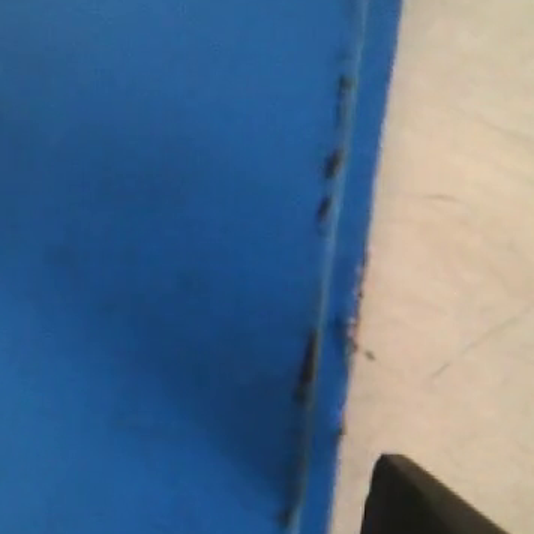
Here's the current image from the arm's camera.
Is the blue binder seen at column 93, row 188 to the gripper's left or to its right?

left

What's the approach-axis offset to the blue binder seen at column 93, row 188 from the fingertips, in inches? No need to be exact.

about 3 inches

